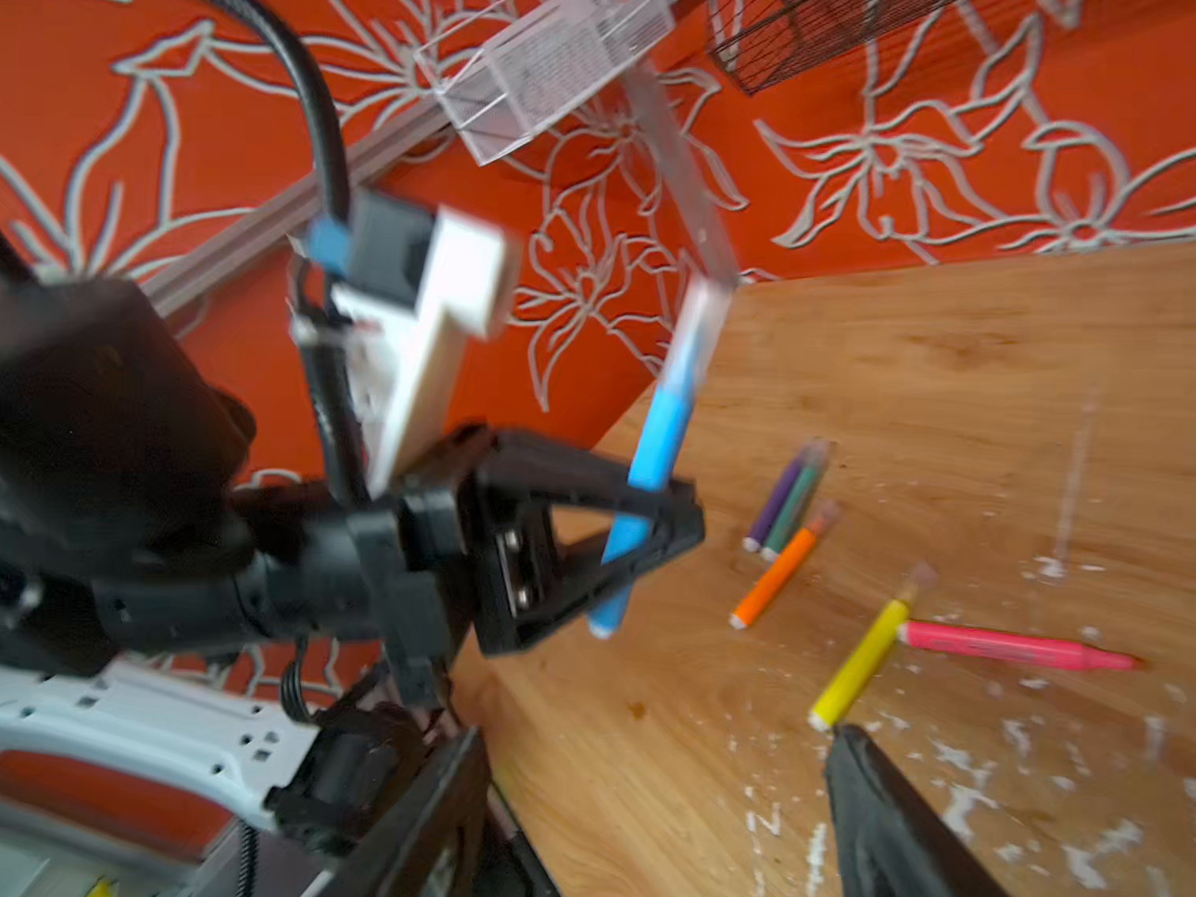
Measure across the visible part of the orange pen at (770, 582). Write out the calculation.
Physical size: about 13.5 cm
Edge pixels: (735, 627), (835, 502)
Size in the image = sqrt((835 - 735)^2 + (627 - 502)^2) = 160 px
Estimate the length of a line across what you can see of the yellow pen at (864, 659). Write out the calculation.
Physical size: about 13.6 cm
Edge pixels: (815, 728), (932, 567)
Size in the image = sqrt((932 - 815)^2 + (728 - 567)^2) = 199 px
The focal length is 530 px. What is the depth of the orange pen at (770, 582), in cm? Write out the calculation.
Distance from the camera = focal length * physical size / size in the image = 530 * 13.5 / 160 = 44.7 cm
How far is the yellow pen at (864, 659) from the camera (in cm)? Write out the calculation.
Distance from the camera = focal length * physical size / size in the image = 530 * 13.6 / 199 = 36.2 cm
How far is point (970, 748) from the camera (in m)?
0.30
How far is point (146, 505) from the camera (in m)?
0.16
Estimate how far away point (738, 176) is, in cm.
80.7
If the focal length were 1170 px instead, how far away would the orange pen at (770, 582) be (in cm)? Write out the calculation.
Distance from the camera = focal length * physical size / size in the image = 1170 * 13.5 / 160 = 98.7 cm
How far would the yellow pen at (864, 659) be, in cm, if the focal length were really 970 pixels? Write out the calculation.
Distance from the camera = focal length * physical size / size in the image = 970 * 13.6 / 199 = 66.3 cm
